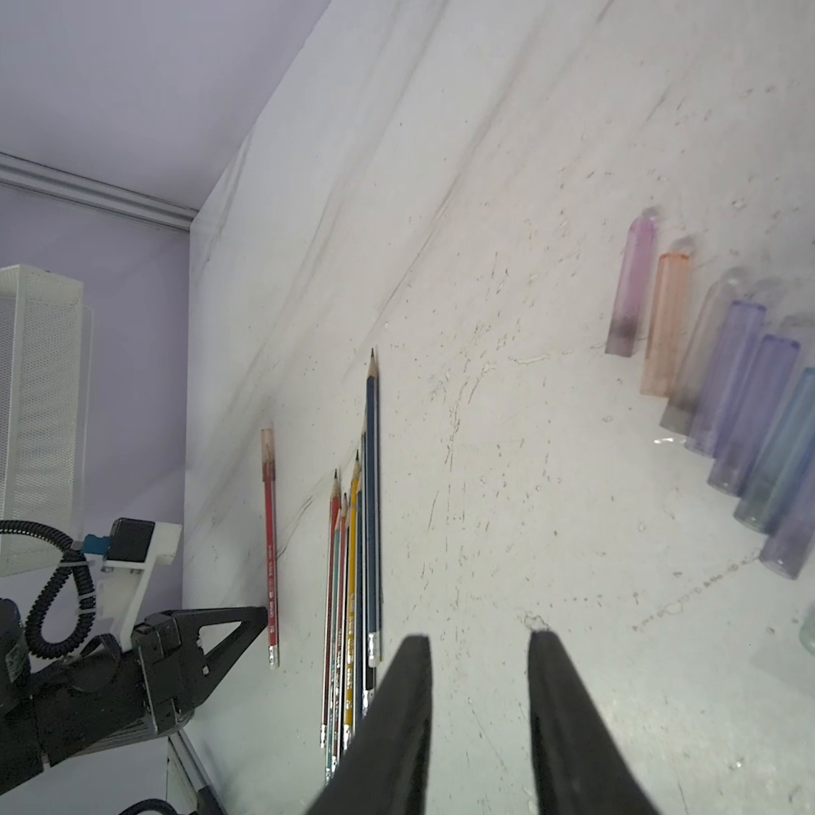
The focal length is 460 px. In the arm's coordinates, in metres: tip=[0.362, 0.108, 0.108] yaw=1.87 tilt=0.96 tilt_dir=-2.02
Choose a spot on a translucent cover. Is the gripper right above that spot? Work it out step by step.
Translucent cover: pixel (268, 444)
Spot straight below the gripper: (674, 580)
Offset right in the image ~ -0.384 m
Offset up in the image ~ 0.052 m
Image right, in the arm's axes = (cos(yaw), sin(yaw)) = (cos(1.87), sin(1.87)) = (-0.295, 0.956)
Image up, in the arm's axes = (-sin(yaw), cos(yaw)) = (-0.956, -0.295)
Move = offset right * image right + offset up * image up = -0.384 * (-0.295, 0.956) + 0.052 * (-0.956, -0.295) = (0.064, -0.382) m
Goal = tip + move = (0.362, 0.108) + (0.064, -0.382) = (0.426, -0.274) m
Length of the move = sqrt(0.064**2 + (-0.382)**2) = 0.387 m
Lined up (within 0.02 m)? 0.387 >= 0.02, so no
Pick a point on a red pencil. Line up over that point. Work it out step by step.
Red pencil: pixel (270, 549)
Spot straight below the gripper: (674, 580)
Offset right in the image ~ -0.368 m
Offset up in the image ~ -0.037 m (as if seen from straight overhead; perspective puts the point's pixel above the landing spot)
Image right, in the arm's axes = (cos(yaw), sin(yaw)) = (cos(1.87), sin(1.87)) = (-0.295, 0.956)
Image up, in the arm's axes = (-sin(yaw), cos(yaw)) = (-0.956, -0.295)
Move = offset right * image right + offset up * image up = -0.368 * (-0.295, 0.956) + (-0.037) * (-0.956, -0.295) = (0.144, -0.341) m
Goal = tip + move = (0.362, 0.108) + (0.144, -0.341) = (0.506, -0.233) m
Length of the move = sqrt(0.144**2 + (-0.341)**2) = 0.370 m
Lined up before moving (within 0.02 m)? 0.370 >= 0.02, so no
